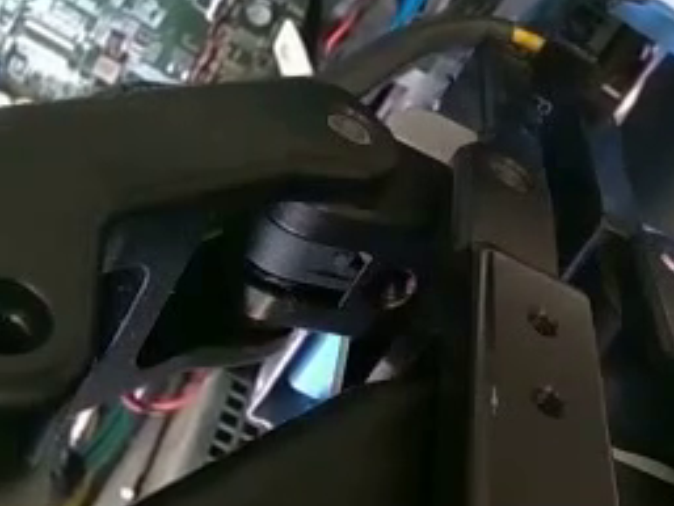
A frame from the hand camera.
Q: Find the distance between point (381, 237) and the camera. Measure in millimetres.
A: 114 millimetres
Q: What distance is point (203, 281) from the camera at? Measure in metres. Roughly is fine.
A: 0.11 metres
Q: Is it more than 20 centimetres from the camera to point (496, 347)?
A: nope
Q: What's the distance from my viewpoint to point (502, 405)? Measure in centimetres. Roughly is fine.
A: 8 centimetres
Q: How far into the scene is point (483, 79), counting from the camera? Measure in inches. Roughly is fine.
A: 6 inches
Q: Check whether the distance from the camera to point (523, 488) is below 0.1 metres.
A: yep
